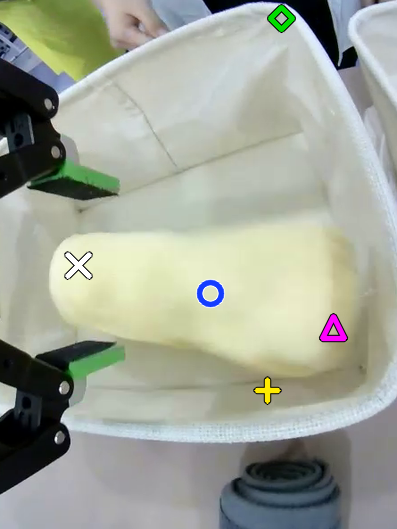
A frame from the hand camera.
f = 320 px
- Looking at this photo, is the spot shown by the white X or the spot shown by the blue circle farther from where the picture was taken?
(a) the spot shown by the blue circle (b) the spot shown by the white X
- b
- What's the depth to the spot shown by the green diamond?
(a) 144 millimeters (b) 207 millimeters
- a
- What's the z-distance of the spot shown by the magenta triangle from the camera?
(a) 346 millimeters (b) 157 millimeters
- b
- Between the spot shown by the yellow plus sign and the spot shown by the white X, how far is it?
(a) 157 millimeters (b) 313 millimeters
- a
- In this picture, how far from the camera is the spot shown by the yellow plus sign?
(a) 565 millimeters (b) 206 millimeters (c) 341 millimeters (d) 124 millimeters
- b
